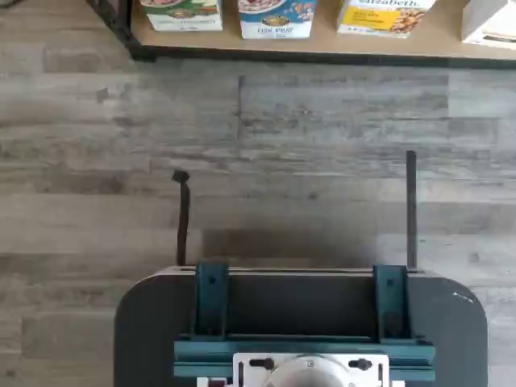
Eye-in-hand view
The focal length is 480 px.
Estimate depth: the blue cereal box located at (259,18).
Approximately 82.4 cm.
